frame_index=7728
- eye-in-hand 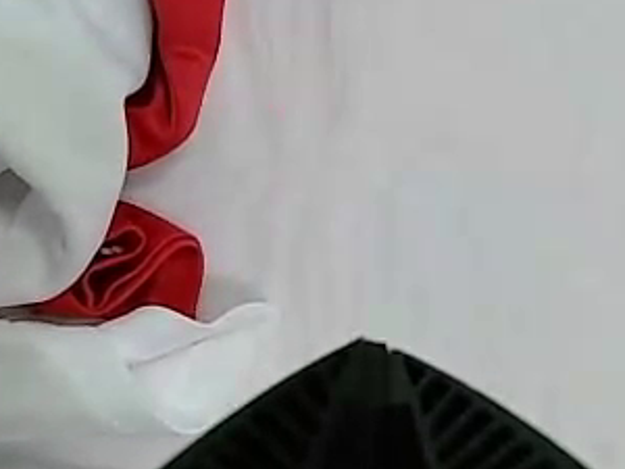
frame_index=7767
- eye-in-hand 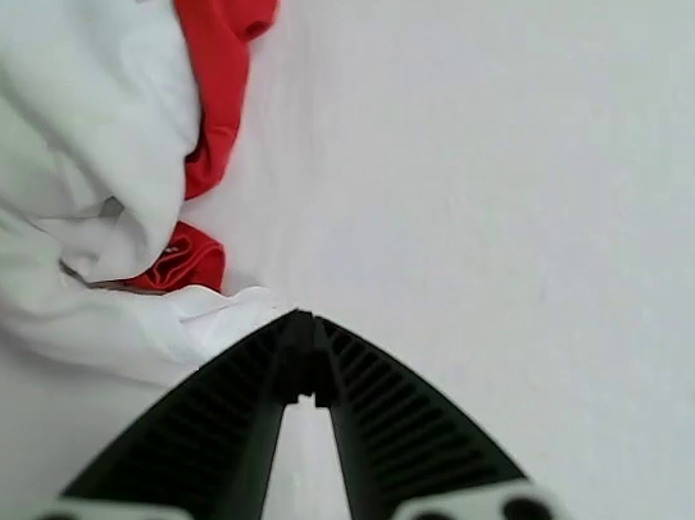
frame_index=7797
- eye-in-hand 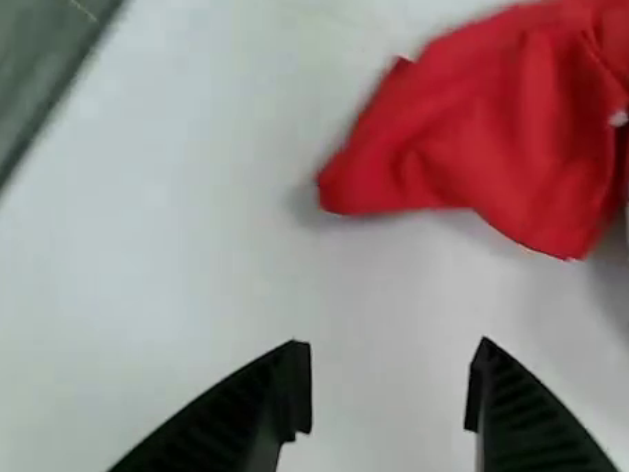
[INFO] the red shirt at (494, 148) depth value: 0.220 metres
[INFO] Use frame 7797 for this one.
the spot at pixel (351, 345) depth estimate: 0.243 metres
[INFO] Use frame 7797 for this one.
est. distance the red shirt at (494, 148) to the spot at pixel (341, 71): 0.089 metres
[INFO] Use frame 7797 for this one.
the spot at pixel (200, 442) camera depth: 0.100 metres
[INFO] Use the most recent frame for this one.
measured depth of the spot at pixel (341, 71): 0.280 metres
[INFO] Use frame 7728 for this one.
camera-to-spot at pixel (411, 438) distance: 0.115 metres
